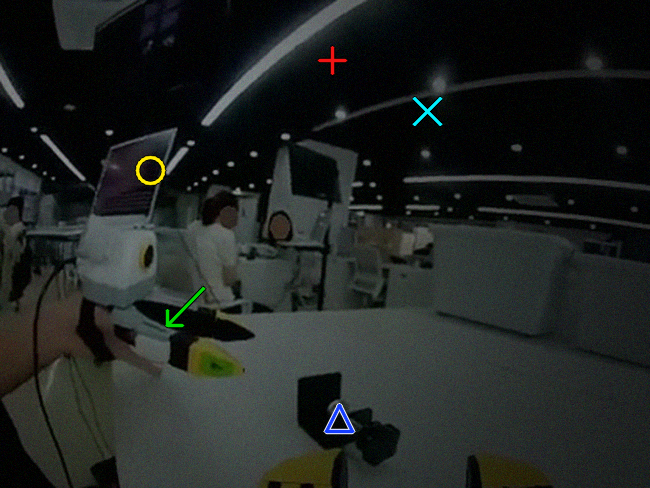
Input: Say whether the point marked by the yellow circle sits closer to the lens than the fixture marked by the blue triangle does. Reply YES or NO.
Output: NO.
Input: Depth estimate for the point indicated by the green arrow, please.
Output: 11.8 in.
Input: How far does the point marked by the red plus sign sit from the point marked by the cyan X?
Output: 61.8 in.
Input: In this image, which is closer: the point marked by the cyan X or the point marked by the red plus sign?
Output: The point marked by the red plus sign.
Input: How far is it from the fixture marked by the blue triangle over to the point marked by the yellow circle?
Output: 29.9 in.
